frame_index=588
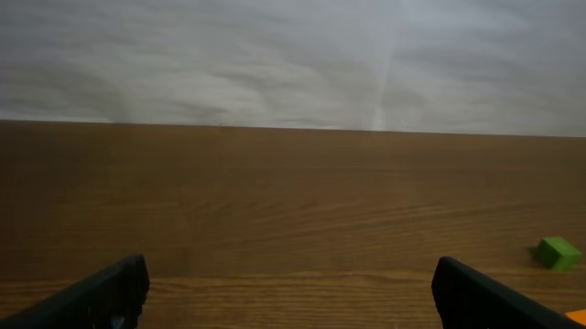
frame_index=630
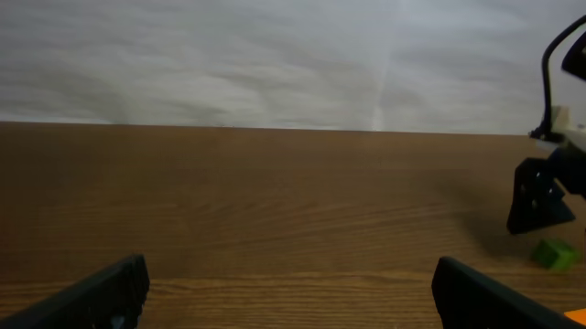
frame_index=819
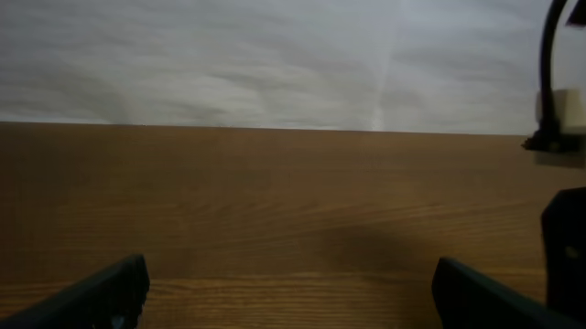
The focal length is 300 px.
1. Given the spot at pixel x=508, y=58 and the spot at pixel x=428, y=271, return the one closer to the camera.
spot at pixel x=428, y=271
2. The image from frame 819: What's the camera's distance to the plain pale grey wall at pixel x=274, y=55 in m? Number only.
0.573
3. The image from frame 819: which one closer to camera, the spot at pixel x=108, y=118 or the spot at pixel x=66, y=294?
spot at pixel x=66, y=294
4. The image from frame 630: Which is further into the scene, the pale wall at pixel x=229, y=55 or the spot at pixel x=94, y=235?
pale wall at pixel x=229, y=55
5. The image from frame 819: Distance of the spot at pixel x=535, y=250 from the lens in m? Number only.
0.364
